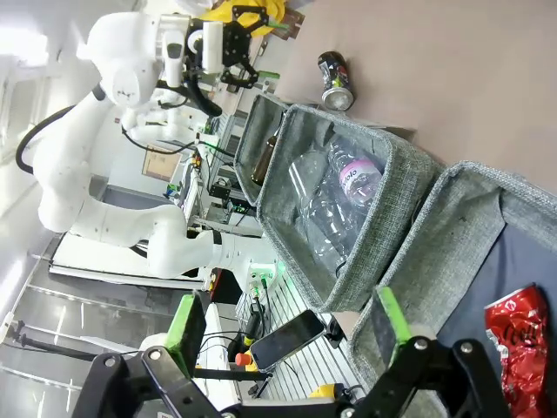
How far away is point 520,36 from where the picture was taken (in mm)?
242

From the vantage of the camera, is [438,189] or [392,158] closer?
[438,189]

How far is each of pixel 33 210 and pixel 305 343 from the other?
3488 millimetres

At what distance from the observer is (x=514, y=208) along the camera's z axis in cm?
22.9

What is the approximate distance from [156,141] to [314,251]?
2025 mm

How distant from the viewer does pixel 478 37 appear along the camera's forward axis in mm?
300

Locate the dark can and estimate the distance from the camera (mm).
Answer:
(335,71), 544 mm

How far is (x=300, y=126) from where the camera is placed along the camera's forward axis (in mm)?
530

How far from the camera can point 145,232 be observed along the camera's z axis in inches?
31.23

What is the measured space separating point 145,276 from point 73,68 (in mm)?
2529

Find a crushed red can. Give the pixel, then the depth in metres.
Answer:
(518, 334), 0.180 metres

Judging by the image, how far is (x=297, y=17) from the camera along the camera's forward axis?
207.7 cm

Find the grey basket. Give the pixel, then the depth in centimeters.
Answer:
(461, 226), 27.3 centimeters

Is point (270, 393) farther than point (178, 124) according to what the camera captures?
No

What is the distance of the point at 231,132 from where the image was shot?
7.195ft

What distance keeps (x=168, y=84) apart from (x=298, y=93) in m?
0.402

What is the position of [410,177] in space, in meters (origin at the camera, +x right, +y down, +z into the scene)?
(0.132, -0.038, 0.299)

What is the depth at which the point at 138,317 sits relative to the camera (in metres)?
2.976

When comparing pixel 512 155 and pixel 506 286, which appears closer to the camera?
pixel 506 286

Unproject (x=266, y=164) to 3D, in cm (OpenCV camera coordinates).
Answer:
(-3.1, -12.4, 77.2)
